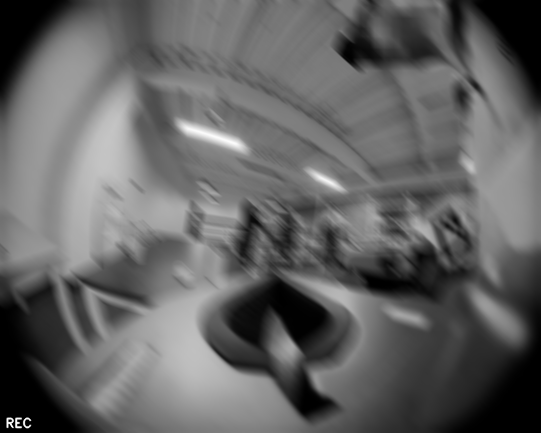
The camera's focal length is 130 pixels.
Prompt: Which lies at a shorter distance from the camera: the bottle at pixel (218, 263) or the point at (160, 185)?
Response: the bottle at pixel (218, 263)

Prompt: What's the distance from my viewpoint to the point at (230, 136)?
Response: 1.92 m

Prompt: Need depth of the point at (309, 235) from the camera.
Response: 4.74 m

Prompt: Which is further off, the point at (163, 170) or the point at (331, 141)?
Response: the point at (163, 170)

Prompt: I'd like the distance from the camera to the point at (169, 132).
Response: 2.36 m

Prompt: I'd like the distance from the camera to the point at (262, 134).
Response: 2.58 m

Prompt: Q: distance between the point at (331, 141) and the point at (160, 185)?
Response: 4.57 m

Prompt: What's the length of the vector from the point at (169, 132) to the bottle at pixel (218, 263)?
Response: 3.69 m

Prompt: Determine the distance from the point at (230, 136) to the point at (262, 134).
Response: 0.95 m

